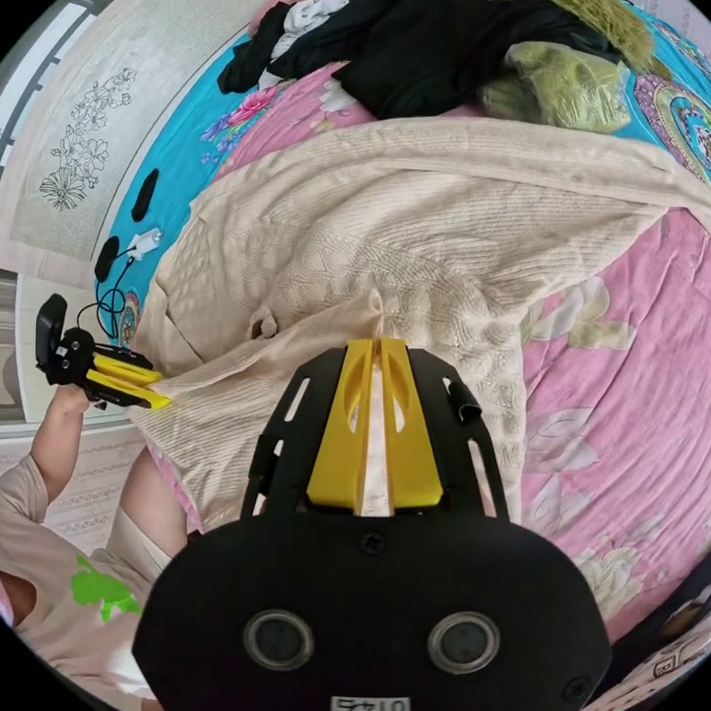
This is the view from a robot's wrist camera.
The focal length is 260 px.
Judging by eye, the spot at (565, 430) is 174 millimetres from the camera.
Between the spot at (290, 134) and the spot at (482, 291), the object deeper in the scene is the spot at (290, 134).
Along the camera's viewing axis, the spot at (545, 405) is 182 millimetres out.
The camera is separated from the spot at (549, 141) by 145 millimetres.
The distance from the spot at (548, 250) to the spot at (290, 134) is 364 millimetres.
Along the camera's viewing axis, the spot at (548, 250) is 158 millimetres out.
The camera sees the spot at (397, 310) at a depth of 205 millimetres.
